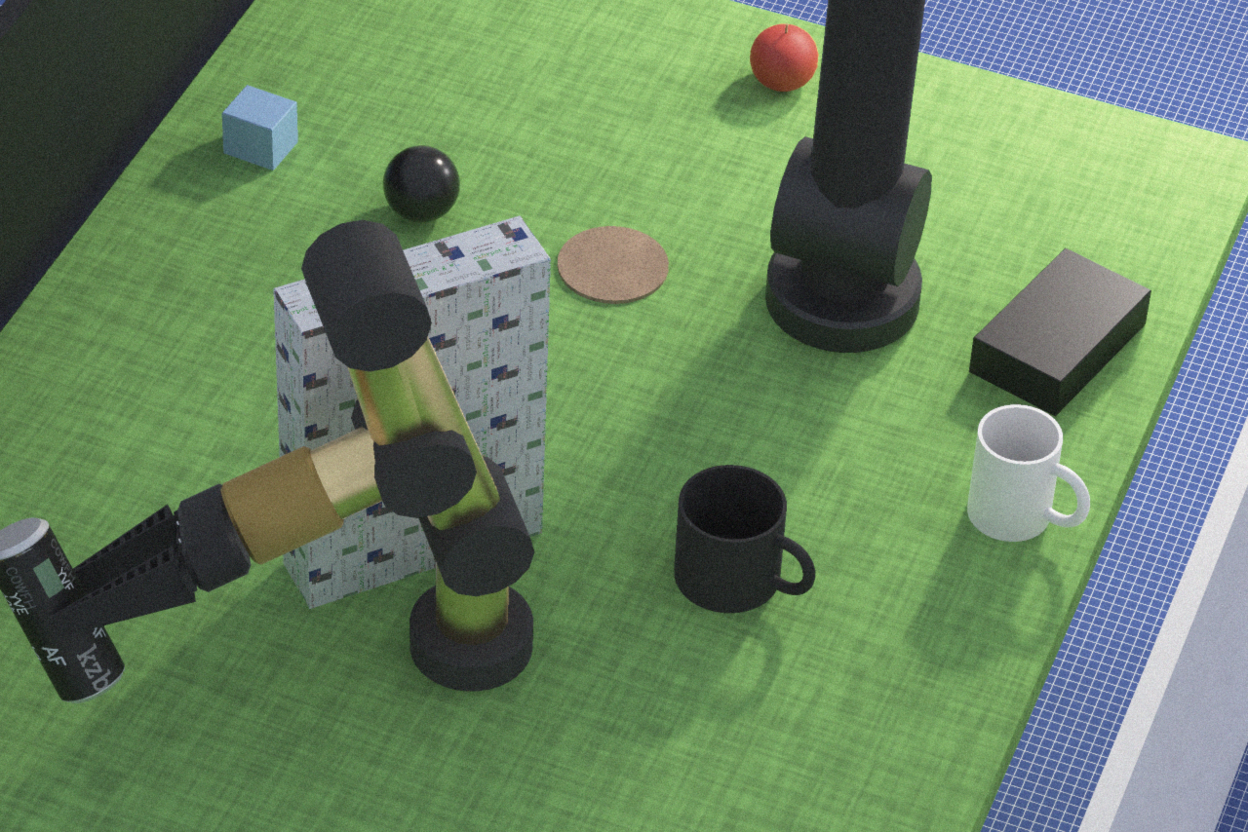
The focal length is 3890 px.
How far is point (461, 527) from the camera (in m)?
2.88
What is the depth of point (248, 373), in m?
3.23
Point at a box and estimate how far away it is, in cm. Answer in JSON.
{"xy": [1060, 331], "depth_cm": 324.1}
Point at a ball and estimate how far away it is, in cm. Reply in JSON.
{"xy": [421, 183], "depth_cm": 332.5}
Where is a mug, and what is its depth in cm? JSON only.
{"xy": [734, 541], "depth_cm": 299.8}
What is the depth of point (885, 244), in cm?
319.2
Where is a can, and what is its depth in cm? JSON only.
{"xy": [44, 594], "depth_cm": 280.8}
